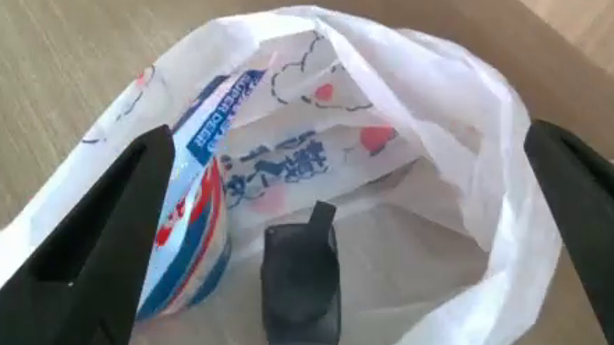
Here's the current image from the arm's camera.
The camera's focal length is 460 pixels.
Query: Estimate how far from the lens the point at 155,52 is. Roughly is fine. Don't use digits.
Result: Thirty-six centimetres.
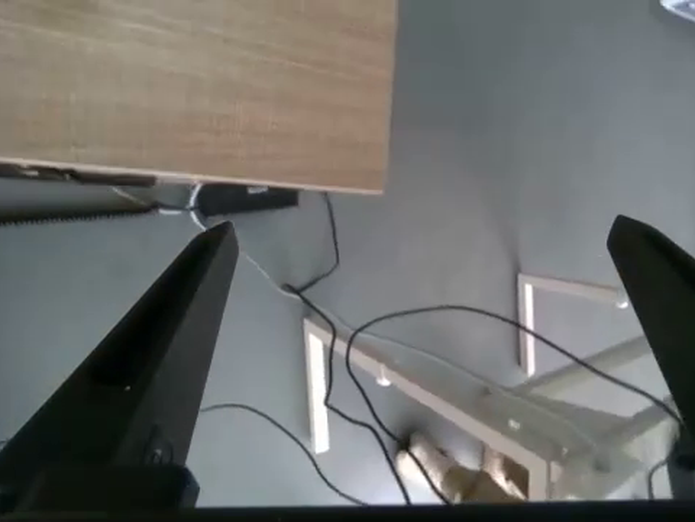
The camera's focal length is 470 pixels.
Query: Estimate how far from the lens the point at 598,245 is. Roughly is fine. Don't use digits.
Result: One hundred sixty-one centimetres.
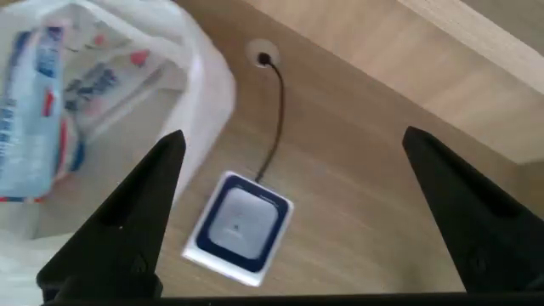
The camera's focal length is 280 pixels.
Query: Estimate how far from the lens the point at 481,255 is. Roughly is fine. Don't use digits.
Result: Eight centimetres.
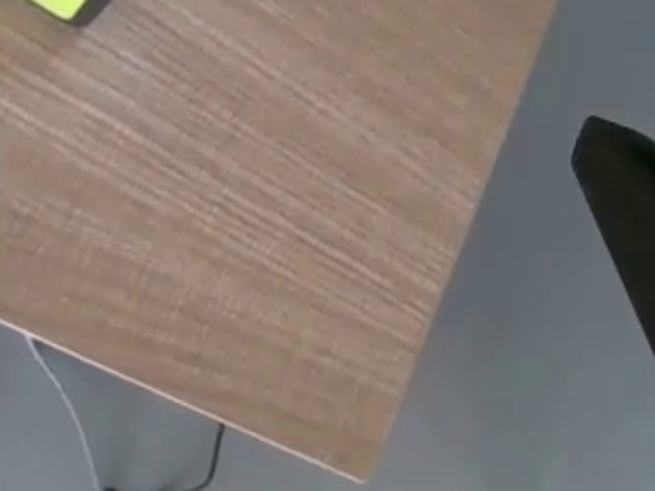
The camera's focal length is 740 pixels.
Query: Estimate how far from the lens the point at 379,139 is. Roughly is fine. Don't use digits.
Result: Thirty-one centimetres.
